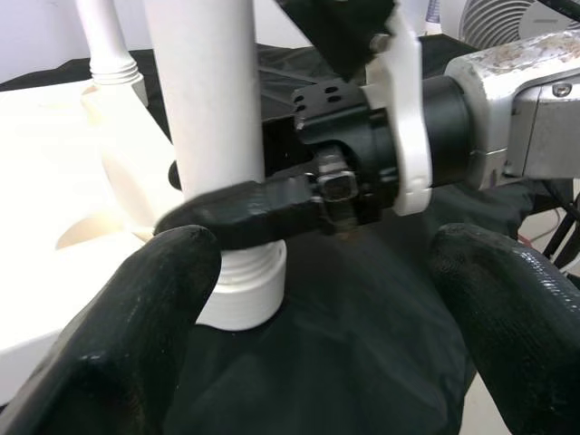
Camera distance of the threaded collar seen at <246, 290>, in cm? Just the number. 19.5
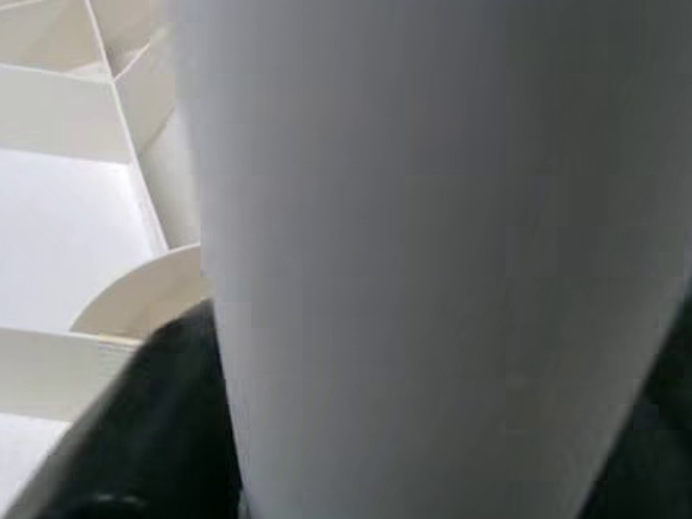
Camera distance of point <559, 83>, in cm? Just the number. 4.1
